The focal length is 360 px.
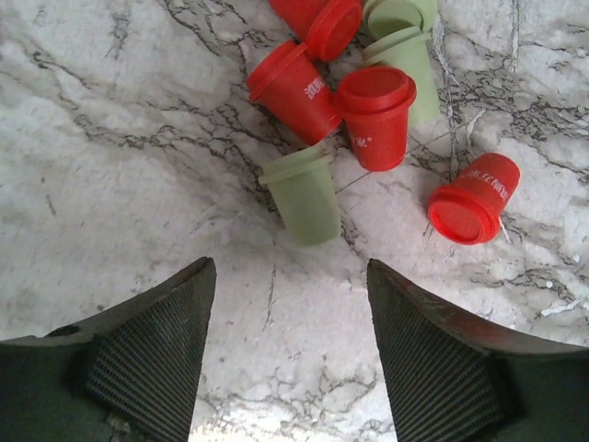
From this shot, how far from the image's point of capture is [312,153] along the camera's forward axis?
0.16 meters

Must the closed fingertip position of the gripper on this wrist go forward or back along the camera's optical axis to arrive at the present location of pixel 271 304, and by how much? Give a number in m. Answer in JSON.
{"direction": "forward", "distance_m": 0.036}

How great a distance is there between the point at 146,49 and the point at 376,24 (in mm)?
118

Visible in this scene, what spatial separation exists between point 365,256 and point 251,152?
3.21 inches

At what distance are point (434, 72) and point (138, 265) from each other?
19.1 centimetres

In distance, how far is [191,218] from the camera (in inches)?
7.16

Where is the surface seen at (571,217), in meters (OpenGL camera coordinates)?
(0.164, 0.003, -0.211)

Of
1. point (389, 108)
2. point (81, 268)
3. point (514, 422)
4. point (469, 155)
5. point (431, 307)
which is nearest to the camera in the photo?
point (514, 422)

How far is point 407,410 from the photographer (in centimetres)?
9.3

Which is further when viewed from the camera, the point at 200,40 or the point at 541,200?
the point at 541,200

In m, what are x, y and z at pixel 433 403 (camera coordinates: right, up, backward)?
(0.029, -0.038, -0.075)

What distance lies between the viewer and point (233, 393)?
0.18m

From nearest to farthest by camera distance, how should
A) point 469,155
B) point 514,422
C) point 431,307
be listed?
point 514,422 → point 431,307 → point 469,155

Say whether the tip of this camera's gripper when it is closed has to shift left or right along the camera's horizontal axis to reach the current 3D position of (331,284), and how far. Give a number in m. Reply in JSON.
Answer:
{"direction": "right", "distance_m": 0.026}

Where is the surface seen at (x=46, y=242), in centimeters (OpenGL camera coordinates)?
(-12.0, -1.0, -17.2)

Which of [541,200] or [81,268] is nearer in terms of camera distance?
[81,268]

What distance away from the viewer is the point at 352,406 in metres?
0.19

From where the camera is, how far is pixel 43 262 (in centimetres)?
17.2

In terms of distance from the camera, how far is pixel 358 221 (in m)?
0.19

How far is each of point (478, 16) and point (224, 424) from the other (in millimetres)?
265

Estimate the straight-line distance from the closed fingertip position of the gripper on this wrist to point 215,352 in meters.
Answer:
0.07

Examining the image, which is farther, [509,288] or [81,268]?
[509,288]

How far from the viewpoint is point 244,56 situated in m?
0.19

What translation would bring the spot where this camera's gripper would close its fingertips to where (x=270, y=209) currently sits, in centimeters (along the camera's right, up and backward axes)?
(-0.6, 2.5, -3.8)

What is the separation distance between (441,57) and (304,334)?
0.564 feet

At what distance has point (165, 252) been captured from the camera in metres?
0.18

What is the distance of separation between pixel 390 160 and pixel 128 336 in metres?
0.14
